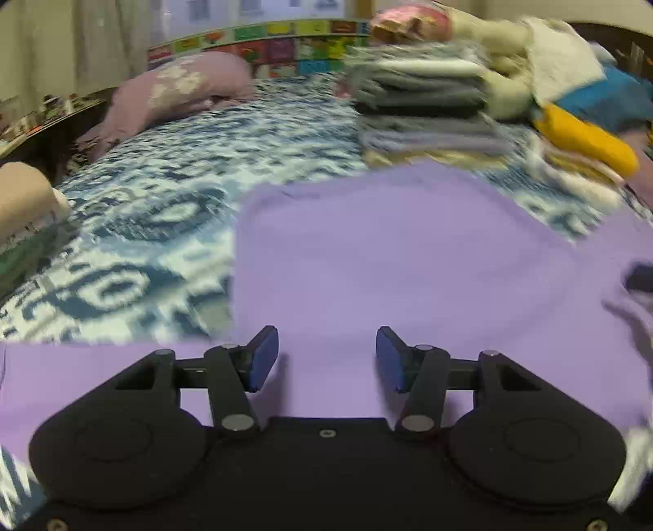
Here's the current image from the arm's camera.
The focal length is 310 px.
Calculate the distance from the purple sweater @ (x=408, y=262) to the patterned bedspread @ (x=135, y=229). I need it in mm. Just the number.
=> 327
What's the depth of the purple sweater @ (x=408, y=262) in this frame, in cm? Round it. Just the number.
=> 24
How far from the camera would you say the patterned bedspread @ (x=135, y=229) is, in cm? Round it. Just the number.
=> 33
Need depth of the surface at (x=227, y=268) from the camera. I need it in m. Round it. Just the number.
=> 0.26
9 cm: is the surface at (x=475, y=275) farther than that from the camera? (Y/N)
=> Y
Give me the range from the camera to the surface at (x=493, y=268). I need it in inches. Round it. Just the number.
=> 9
